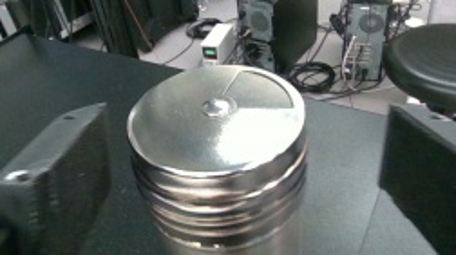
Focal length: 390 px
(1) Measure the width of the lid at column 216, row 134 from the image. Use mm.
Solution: 37 mm or so.
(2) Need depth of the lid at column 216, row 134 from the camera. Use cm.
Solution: Its depth is about 8.4 cm.
